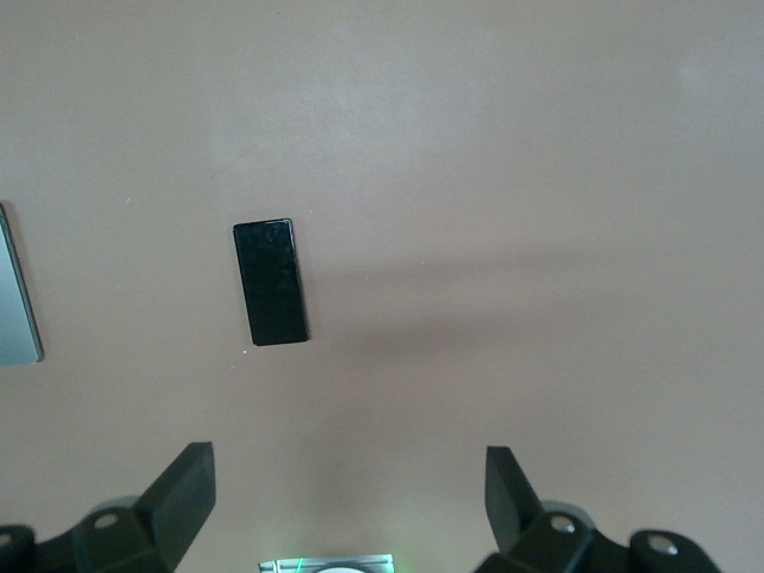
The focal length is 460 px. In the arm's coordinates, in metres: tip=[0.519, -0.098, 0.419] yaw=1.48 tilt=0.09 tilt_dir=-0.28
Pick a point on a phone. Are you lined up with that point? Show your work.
Phone: pixel (266, 253)
Spot straight below the gripper: (378, 267)
Error right in the picture ≈ -0.137 m
Error up in the picture ≈ 0.019 m
Picture right, in the arm's axes = (cos(yaw), sin(yaw)) = (cos(1.48), sin(1.48)) = (0.091, 0.996)
Picture up, in the arm's axes = (-sin(yaw), cos(yaw)) = (-0.996, 0.091)
Move = error right × picture right + error up × picture up = -0.137 × (0.091, 0.996) + 0.019 × (-0.996, 0.091) = (-0.031, -0.135) m
Goal = tip + move = (0.519, -0.098) + (-0.031, -0.135) = (0.488, -0.233) m
Distance to move = √((-0.031)² + (-0.135)²) = 0.139 m
Lined up (within 0.02 m)? 0.139 ≥ 0.02, so no
